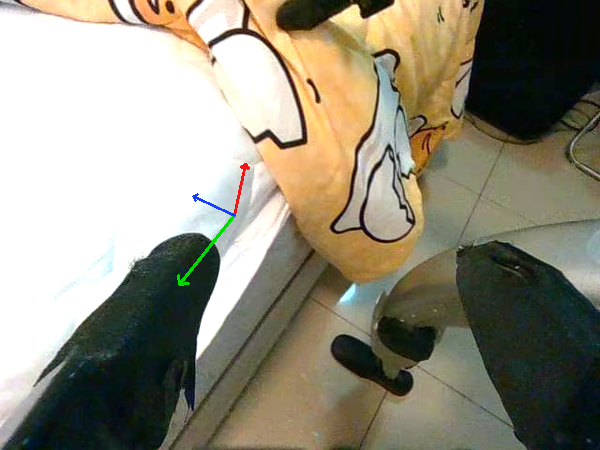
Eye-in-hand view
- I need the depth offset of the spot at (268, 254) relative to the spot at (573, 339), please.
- 0.327 m
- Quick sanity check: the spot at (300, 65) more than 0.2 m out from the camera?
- Yes
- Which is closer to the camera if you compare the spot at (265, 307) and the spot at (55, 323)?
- The spot at (55, 323)
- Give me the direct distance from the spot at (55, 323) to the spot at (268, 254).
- 0.192 m
